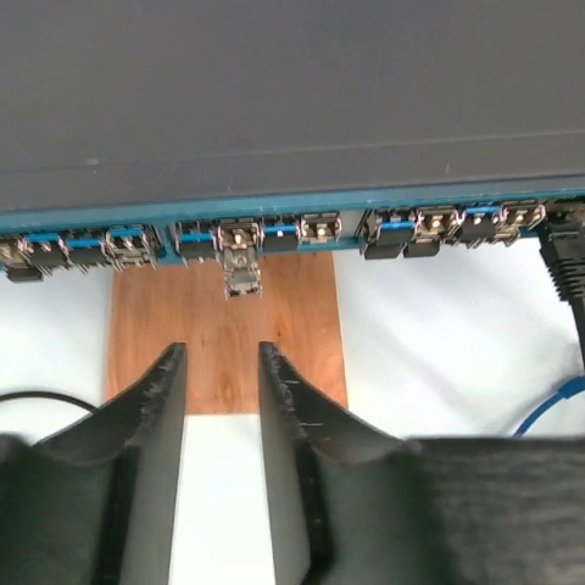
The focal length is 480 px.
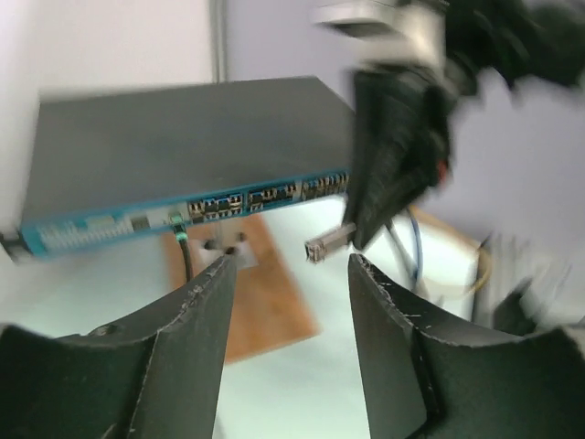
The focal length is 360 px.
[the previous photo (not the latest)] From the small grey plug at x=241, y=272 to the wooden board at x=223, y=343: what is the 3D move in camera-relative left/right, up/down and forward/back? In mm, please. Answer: left 9 mm, then down 52 mm, then forward 272 mm
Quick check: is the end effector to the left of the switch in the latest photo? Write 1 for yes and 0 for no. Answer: 0
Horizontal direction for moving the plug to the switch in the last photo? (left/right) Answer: left
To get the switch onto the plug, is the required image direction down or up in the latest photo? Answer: down
